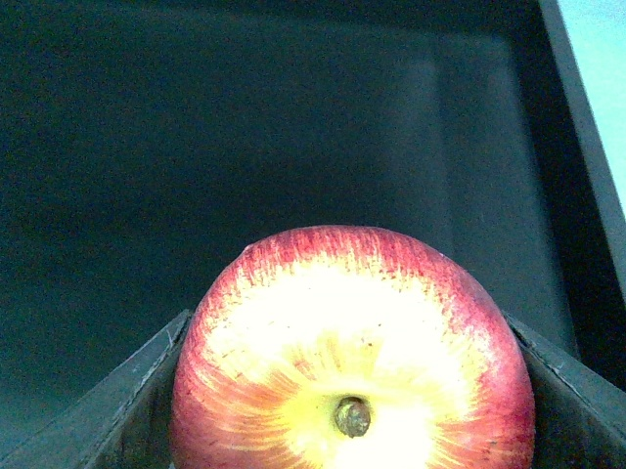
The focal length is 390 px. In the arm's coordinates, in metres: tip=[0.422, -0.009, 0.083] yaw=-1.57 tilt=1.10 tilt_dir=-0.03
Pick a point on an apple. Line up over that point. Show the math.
Apple: pixel (352, 382)
Where the gripper would land: (343, 326)
Gap right in the picture ≈ -0.003 m
Gap up in the picture ≈ -0.020 m
Picture right, in the arm's axes = (cos(yaw), sin(yaw)) = (cos(-1.57), sin(-1.57)) = (0.001, -1.000)
Picture up, in the arm's axes = (-sin(yaw), cos(yaw)) = (1.000, 0.001)
Move = gap right × picture right + gap up × picture up = -0.003 × (0.001, -1.000) + (-0.020) × (1.000, 0.001) = (-0.020, 0.003) m
Goal = tip + move = (0.422, -0.009) + (-0.020, 0.003) = (0.402, -0.006) m
Length of the move = √((-0.020)² + 0.003²) = 0.02022 m
Lined up before moving (within 0.02 m)? 0.02022 ≥ 0.02, so no
